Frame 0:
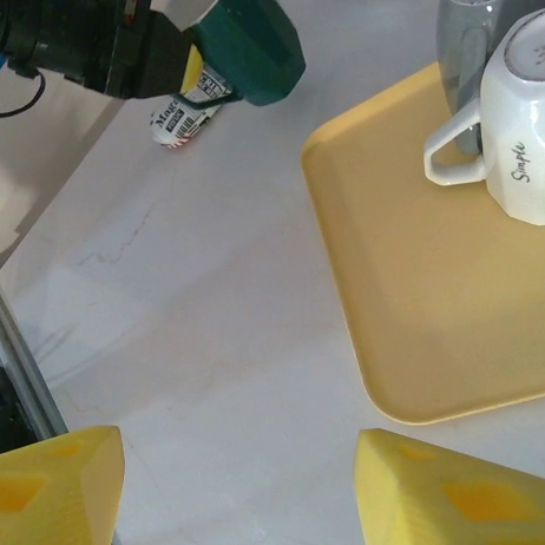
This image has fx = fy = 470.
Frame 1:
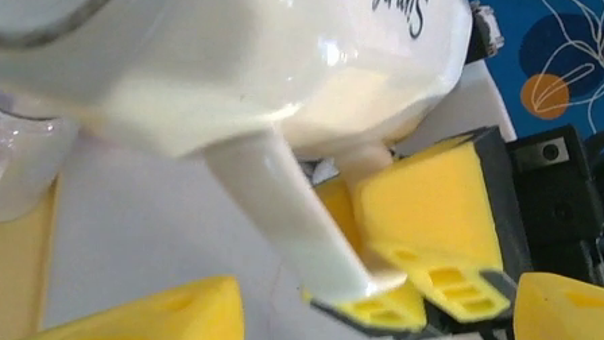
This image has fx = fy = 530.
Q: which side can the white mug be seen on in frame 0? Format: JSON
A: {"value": "right"}
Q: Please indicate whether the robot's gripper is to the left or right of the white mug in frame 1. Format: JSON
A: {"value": "right"}
